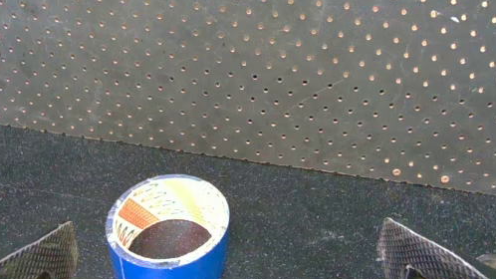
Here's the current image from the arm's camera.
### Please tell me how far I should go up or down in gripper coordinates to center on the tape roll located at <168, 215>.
down by 0.135 m

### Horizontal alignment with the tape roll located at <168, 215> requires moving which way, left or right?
left

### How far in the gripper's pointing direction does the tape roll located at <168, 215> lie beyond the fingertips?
0.143 m

